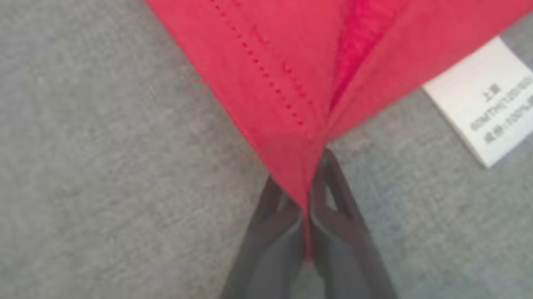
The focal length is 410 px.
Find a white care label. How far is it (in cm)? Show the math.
Location: (494, 100)
Edges: (462, 60), (524, 139)
Size in the image = √((524 - 462)² + (139 - 60)²) = 100 px
True size ≈ 2.6 cm
Depth = focal length · true size / size in the image = 410 · 2.6 / 100 = 10.7 cm
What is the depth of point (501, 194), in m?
0.104
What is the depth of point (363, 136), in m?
0.103
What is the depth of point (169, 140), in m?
0.099
